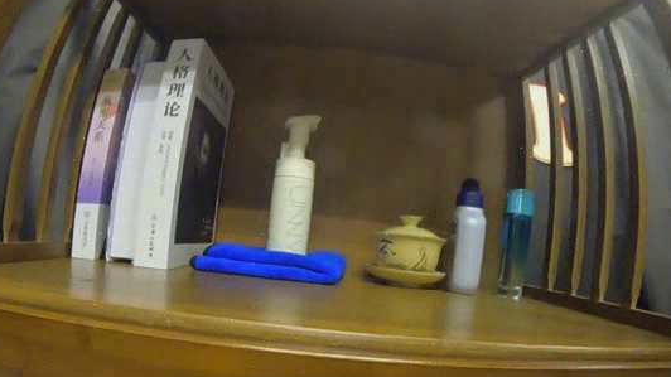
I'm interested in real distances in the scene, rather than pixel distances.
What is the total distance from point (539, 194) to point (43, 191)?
0.57 m

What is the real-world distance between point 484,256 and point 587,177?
192 mm

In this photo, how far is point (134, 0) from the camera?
0.43 metres

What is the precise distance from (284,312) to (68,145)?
319 millimetres

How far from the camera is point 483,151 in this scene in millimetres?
560

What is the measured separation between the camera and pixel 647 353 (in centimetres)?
17.4

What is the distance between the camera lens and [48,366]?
15.4 cm

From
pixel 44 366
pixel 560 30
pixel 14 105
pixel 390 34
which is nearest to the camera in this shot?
pixel 44 366

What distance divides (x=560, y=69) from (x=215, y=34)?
0.46 metres

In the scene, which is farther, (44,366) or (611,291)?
(611,291)

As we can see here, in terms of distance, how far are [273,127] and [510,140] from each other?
1.089 ft

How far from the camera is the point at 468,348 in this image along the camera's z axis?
0.561 feet

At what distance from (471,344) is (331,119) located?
435 mm

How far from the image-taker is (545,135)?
20.10 inches

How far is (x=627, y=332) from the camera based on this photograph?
23.6 centimetres

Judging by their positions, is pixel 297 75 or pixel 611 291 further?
pixel 297 75

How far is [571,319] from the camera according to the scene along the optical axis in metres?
0.28

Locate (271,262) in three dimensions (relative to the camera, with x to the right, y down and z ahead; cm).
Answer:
(-5.8, 7.7, 37.1)

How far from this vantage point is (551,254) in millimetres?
431

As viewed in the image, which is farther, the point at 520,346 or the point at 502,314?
the point at 502,314

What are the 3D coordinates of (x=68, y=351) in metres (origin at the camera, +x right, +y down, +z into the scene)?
(-0.132, 0.083, 0.157)

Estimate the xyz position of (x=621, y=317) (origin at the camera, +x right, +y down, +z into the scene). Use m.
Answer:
(0.253, 0.104, 0.282)

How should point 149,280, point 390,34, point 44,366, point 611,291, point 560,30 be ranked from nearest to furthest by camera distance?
1. point 44,366
2. point 149,280
3. point 611,291
4. point 560,30
5. point 390,34
